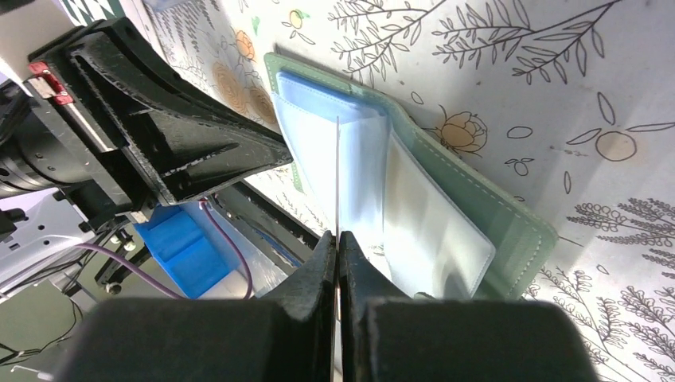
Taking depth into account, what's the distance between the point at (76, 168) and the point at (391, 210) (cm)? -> 18.0 centimeters.
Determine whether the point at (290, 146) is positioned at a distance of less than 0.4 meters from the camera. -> Yes.
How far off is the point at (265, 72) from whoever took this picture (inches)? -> 7.9 inches.
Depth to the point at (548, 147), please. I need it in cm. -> 10.7 centimeters.
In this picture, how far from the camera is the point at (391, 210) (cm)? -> 18.0 centimeters.
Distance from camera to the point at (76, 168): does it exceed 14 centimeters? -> Yes.
